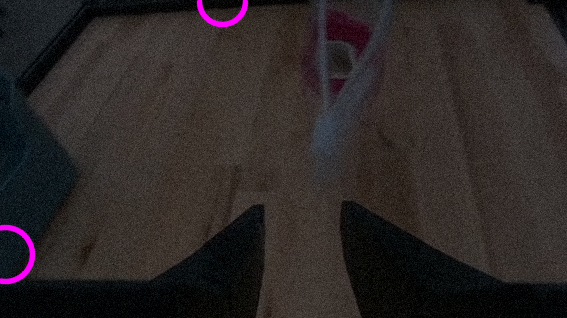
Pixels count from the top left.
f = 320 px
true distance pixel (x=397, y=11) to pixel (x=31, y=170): 498 millimeters
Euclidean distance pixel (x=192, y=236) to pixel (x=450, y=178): 251 millimeters
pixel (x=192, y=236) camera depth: 304 millimeters
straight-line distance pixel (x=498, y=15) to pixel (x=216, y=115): 405 millimeters
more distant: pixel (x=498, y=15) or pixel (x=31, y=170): pixel (x=498, y=15)
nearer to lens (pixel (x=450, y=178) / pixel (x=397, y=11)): pixel (x=450, y=178)
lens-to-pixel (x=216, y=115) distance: 397 millimeters
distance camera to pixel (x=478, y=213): 284 millimeters
